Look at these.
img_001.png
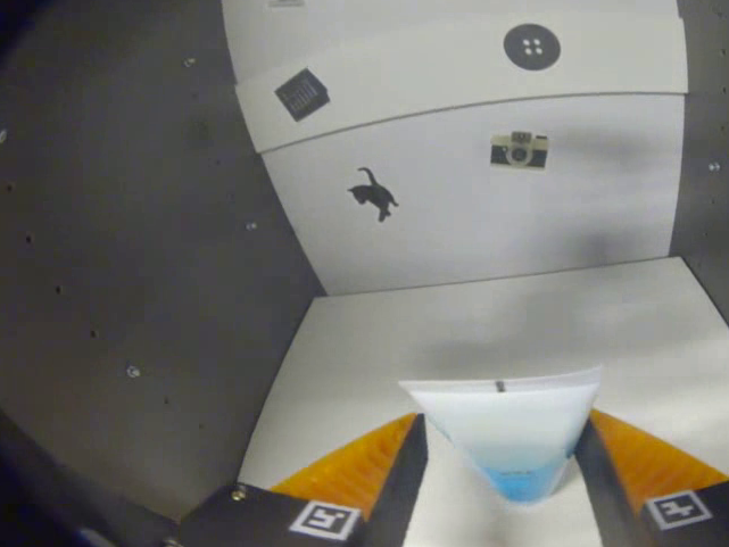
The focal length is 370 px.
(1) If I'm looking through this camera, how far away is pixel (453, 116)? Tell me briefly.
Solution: The camera is 0.240 meters from pixel (453, 116).
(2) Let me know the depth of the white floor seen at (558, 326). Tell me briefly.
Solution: I'd say 0.231 meters.
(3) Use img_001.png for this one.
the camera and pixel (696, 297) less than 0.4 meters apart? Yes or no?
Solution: yes
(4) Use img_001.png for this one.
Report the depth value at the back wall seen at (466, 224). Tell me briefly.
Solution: Depth: 0.294 meters.
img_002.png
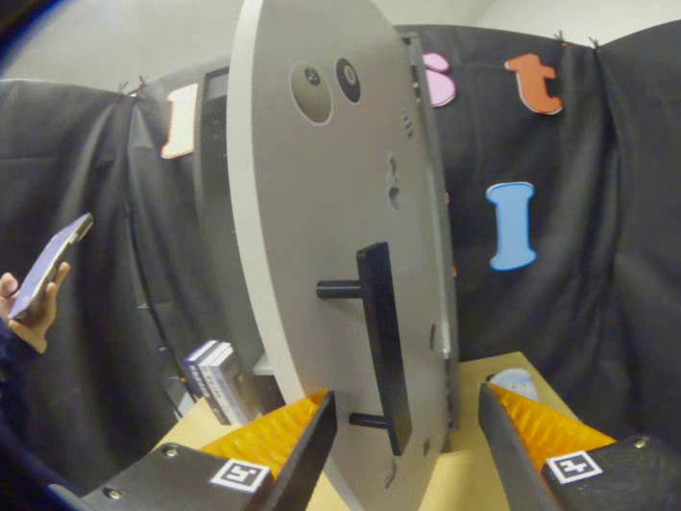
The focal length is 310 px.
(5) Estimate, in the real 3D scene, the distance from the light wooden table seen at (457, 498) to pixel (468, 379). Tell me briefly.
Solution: They're about 0.422 meters apart.
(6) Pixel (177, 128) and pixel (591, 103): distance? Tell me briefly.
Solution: Looks like 1.325 meters.
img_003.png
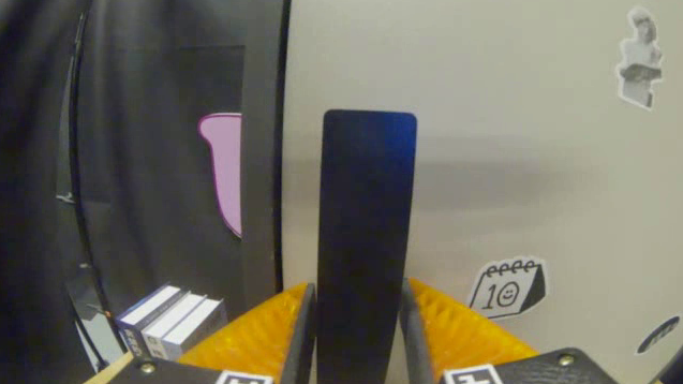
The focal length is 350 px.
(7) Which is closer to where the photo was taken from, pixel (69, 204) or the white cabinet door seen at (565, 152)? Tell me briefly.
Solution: The white cabinet door seen at (565, 152) is in front.
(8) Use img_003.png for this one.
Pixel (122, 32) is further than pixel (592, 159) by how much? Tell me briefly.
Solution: My estimate is 0.364 meters.
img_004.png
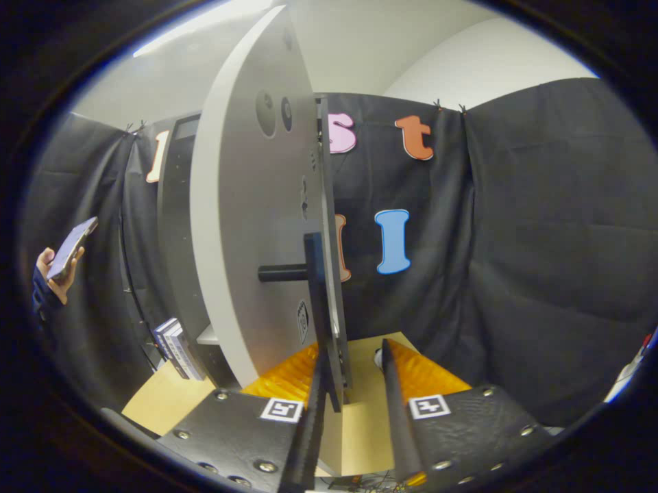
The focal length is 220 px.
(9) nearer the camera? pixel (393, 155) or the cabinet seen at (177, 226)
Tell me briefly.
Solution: That's the cabinet seen at (177, 226).
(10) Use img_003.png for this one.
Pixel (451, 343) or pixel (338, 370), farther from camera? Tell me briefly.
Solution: Looks like pixel (338, 370).
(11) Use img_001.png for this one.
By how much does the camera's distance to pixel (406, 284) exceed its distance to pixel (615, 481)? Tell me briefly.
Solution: Close to 0.276 meters.
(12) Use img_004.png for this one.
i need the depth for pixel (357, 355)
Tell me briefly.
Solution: About 0.734 meters.
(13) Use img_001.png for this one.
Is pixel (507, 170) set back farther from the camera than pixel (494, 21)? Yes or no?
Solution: yes
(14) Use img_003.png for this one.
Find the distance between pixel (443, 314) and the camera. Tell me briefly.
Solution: The camera is 0.109 meters from pixel (443, 314).
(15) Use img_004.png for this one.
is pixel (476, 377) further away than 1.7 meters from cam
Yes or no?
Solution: no
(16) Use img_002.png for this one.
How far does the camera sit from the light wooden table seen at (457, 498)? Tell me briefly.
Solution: Around 0.363 meters.
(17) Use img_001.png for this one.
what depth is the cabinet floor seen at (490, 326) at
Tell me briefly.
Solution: Looks like 0.257 meters.
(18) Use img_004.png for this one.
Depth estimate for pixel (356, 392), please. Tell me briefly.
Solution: Somewhere near 0.521 meters.
